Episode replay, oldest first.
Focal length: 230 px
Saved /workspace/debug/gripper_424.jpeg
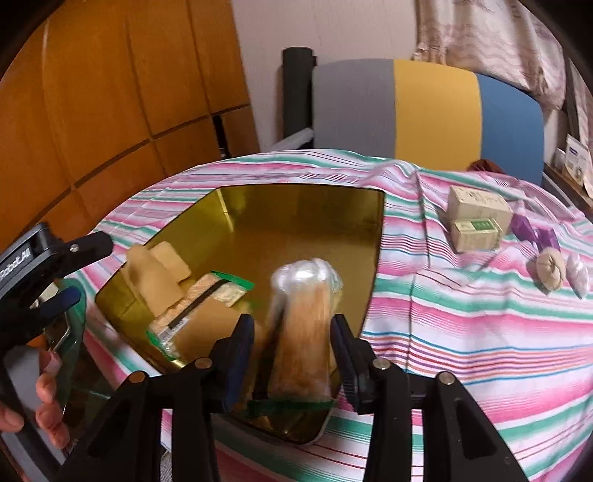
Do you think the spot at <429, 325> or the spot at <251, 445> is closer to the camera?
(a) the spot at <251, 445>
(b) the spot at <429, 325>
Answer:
(a) the spot at <251, 445>
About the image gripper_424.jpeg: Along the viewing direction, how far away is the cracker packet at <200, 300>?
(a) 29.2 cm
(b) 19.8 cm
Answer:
(b) 19.8 cm
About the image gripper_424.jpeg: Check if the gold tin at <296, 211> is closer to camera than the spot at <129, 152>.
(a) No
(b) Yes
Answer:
(b) Yes
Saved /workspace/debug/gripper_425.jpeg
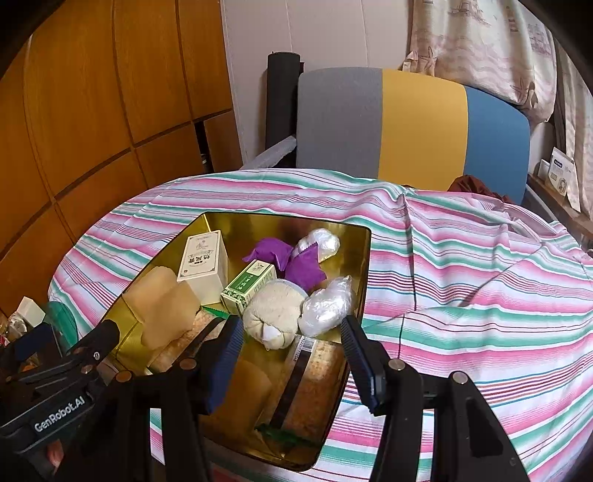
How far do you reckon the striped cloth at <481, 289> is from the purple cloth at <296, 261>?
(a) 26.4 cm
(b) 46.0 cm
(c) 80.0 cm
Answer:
(a) 26.4 cm
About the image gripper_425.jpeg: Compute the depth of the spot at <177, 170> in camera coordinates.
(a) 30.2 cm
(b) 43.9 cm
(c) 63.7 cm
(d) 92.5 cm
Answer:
(d) 92.5 cm
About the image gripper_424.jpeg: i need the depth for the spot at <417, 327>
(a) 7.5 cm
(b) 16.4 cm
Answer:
(b) 16.4 cm
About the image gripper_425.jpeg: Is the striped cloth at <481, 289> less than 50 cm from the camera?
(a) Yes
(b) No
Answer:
(a) Yes
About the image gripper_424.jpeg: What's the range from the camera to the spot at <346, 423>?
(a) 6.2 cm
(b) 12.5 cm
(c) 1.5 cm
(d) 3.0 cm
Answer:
(b) 12.5 cm
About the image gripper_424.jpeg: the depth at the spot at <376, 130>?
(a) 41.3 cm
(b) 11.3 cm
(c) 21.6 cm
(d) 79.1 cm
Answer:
(d) 79.1 cm
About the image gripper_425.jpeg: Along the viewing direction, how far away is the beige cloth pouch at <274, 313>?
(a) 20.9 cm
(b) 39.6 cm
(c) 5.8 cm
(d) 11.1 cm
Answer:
(a) 20.9 cm
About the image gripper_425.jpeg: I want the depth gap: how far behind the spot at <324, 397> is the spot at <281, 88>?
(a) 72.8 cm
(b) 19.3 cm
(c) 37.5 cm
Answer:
(a) 72.8 cm
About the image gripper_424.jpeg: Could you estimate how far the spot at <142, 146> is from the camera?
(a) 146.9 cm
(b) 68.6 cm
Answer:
(b) 68.6 cm
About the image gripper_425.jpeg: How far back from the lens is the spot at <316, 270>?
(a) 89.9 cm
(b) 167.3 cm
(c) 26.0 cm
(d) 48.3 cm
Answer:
(c) 26.0 cm
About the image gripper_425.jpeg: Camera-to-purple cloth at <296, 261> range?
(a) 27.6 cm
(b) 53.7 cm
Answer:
(a) 27.6 cm
